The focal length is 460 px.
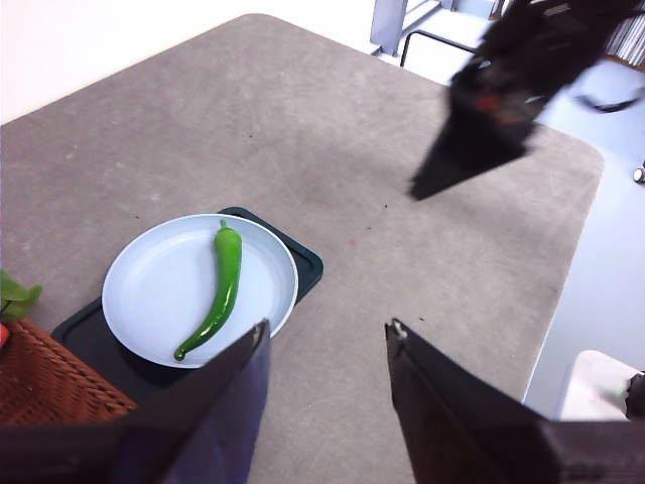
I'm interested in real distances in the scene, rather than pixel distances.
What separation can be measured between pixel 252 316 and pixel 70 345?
0.179m

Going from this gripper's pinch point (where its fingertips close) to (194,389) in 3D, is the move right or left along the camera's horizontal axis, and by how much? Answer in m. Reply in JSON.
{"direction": "left", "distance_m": 0.026}

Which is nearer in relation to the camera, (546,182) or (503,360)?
(503,360)

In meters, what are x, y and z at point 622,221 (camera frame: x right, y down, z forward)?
(1.159, -0.084, 1.825)

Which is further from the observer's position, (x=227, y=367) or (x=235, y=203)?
(x=235, y=203)

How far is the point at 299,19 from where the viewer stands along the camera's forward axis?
3.756 ft

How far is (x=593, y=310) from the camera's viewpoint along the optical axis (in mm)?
1522

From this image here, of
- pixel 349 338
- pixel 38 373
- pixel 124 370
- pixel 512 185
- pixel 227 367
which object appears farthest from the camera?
pixel 512 185

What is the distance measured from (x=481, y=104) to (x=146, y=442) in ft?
0.953

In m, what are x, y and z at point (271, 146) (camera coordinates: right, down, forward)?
(-0.090, -0.147, 0.700)

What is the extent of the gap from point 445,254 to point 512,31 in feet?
1.104

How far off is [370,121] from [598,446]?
0.757 meters

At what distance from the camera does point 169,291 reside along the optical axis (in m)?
0.509

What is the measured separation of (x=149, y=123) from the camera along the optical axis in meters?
0.704

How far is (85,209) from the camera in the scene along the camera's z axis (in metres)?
0.578

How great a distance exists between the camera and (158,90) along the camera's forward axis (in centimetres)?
76.4

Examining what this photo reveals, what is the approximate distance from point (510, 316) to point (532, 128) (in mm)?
306

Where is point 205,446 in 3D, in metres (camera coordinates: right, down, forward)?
(-0.022, 0.036, 0.080)

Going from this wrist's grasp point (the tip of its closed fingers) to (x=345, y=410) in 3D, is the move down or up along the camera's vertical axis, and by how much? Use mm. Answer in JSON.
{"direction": "down", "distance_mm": 136}

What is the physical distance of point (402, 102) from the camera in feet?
2.701

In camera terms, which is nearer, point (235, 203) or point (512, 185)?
point (235, 203)

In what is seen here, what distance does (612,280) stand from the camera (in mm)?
1617

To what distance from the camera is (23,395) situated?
414 millimetres

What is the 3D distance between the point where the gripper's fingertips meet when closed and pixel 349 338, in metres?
0.374

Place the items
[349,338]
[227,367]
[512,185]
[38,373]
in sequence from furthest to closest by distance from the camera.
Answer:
[512,185]
[349,338]
[38,373]
[227,367]

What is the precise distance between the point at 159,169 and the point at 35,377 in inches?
12.68

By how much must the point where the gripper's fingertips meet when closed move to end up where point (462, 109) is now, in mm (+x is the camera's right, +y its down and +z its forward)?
(87, -115, 171)
